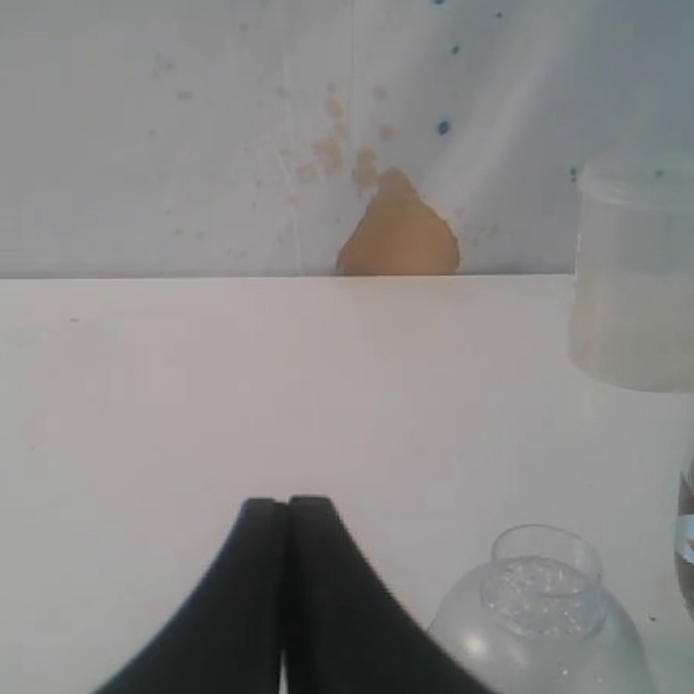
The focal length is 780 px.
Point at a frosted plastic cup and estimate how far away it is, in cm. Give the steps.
Pixel: (647, 263)
Edges: (637, 390), (668, 153)
Size in the image = √((668 - 637)² + (390 - 153)²) = 239 px
Real size ≈ 15.6 cm
Depth = focal length · real size / size in the image = 780 · 15.6 / 239 = 50.9 cm
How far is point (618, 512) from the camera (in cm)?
41.4
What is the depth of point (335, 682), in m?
0.070
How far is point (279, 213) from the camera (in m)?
0.691
